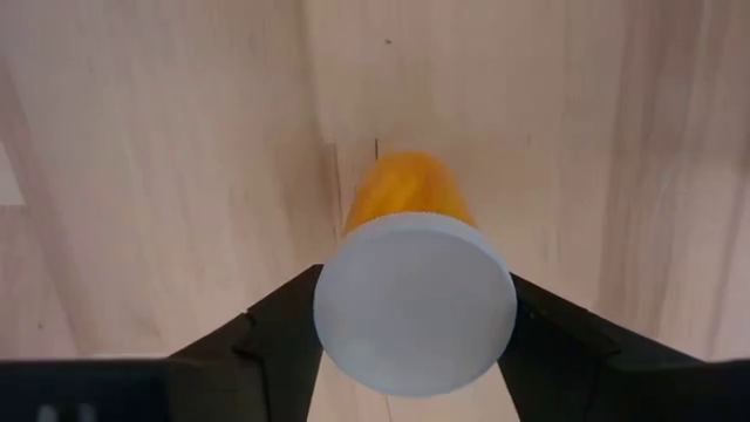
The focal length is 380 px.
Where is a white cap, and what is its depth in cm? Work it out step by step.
Location: (415, 305)
Edges: (316, 294), (515, 314)
Size in the image = sqrt((515 - 316)**2 + (314 - 294)**2) = 200 px
Physical size ~ 4.1 cm
Depth = focal length * physical size / size in the image = 380 * 4.1 / 200 = 7.8 cm
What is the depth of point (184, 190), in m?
0.16
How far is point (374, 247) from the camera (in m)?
0.07
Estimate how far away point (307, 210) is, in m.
0.16
